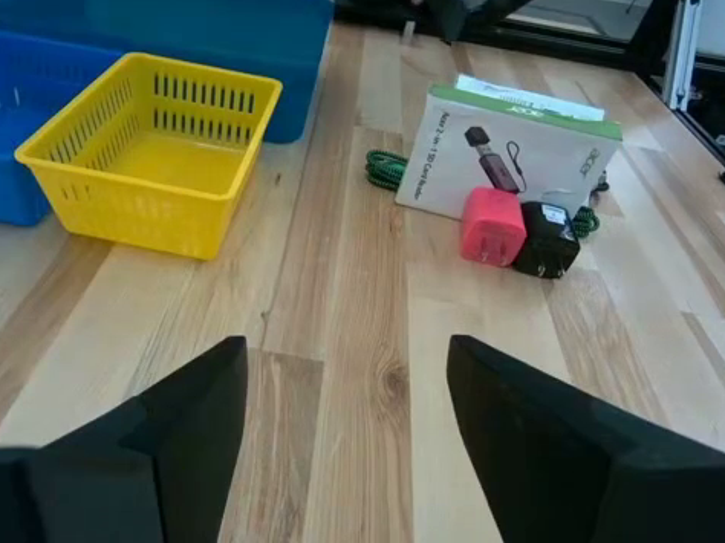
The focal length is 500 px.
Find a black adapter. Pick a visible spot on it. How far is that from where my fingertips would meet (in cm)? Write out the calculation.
Where the fingertips would meet: at (353, 359), depth ≈ 11.0 cm
Black adapter: at (551, 247), depth ≈ 29.6 cm
Forward = object depth - fingertip depth = 29.6 - 11.0 = 18.6 cm
Right of the fingertips ≈ 13.6 cm
Down from the fingertips ≈ -3.4 cm
Straight-line distance = √(forward² + right² + down²) = √(18.6² + 13.6² + (-3.4)²) = 23.3 cm
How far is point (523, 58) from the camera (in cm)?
64.5
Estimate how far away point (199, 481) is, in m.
0.07
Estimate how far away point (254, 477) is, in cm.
20.2
